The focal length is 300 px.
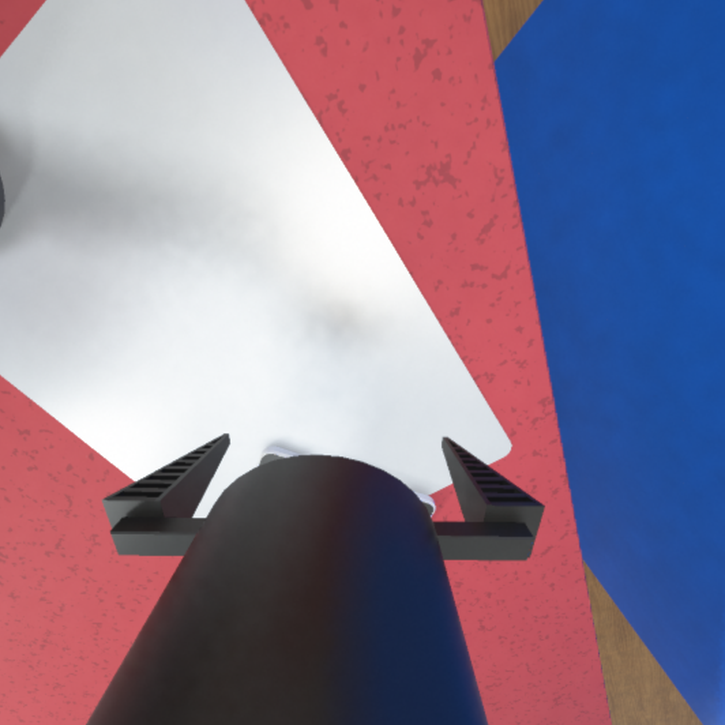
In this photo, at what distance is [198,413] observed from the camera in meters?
0.221

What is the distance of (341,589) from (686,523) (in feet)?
2.979

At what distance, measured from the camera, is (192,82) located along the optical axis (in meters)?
0.149

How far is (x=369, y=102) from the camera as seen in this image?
156 millimetres

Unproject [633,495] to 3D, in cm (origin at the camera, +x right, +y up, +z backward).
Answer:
(66.2, -32.6, -75.2)

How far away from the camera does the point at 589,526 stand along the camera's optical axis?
3.533ft

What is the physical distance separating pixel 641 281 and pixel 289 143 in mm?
604

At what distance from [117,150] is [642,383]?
31.73 inches

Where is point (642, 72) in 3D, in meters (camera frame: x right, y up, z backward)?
(0.354, 0.370, -0.385)

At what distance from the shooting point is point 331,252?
18.2 centimetres

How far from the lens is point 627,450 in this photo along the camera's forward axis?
2.316 feet

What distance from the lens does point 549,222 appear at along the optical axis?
2.184 ft

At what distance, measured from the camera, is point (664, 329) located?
0.495 meters

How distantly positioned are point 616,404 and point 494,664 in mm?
582

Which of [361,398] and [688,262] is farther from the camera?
[688,262]

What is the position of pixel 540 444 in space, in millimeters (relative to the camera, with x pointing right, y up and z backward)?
(142, -66, -244)

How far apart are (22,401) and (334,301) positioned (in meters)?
0.240

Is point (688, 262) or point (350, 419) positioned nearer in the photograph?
point (350, 419)

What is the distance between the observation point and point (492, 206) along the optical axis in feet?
0.580

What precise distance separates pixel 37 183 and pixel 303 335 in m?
0.167
